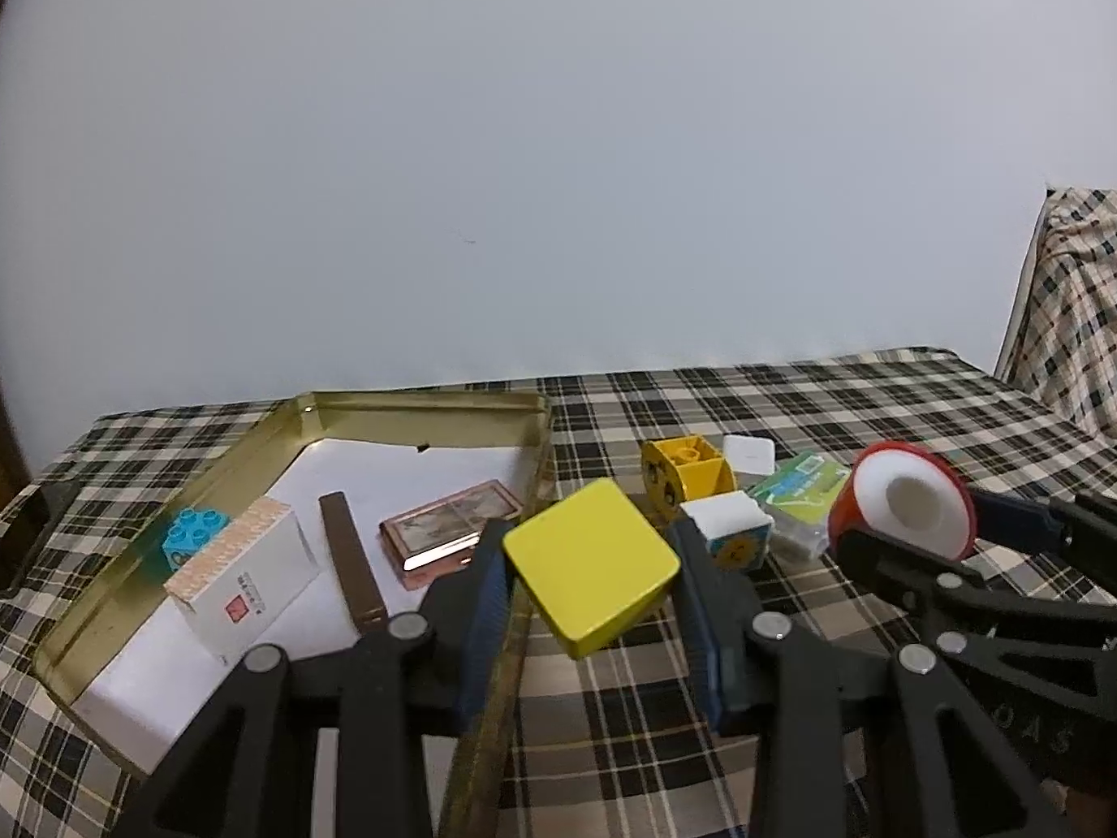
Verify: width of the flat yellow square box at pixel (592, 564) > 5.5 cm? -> No
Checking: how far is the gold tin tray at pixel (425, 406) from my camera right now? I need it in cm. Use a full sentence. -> The gold tin tray at pixel (425, 406) appears at a camera distance of 33.0 cm.
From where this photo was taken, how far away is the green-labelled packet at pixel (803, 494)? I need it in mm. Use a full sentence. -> The estimated depth of the green-labelled packet at pixel (803, 494) from the camera is 263 mm.
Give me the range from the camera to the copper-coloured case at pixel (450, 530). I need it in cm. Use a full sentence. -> The copper-coloured case at pixel (450, 530) sits 23.5 cm from the camera.
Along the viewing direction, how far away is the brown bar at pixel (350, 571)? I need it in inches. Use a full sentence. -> Measured from the camera, the brown bar at pixel (350, 571) is 7.8 in away.
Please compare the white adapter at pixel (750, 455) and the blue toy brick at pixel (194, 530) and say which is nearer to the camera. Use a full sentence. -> Of the two, the white adapter at pixel (750, 455) and the blue toy brick at pixel (194, 530), the one nearest the camera is the blue toy brick.
